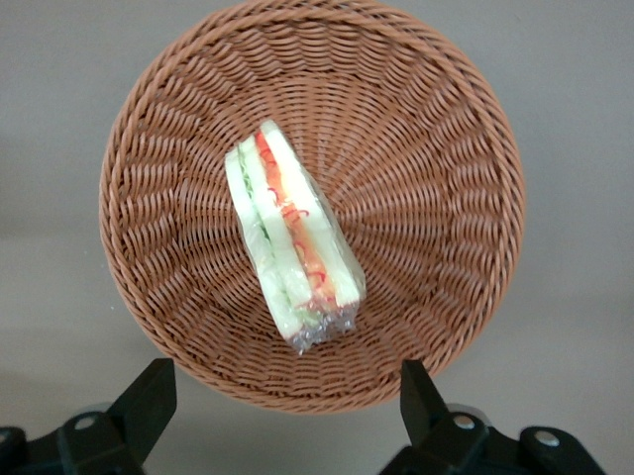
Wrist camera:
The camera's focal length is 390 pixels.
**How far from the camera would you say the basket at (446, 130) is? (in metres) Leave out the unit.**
0.276

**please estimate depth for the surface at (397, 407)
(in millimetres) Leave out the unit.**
355

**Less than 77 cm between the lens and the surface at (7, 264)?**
Yes.

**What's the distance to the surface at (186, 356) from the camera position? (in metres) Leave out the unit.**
0.286

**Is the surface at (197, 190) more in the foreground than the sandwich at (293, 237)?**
No.

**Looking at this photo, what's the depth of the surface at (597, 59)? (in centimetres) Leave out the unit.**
29.2

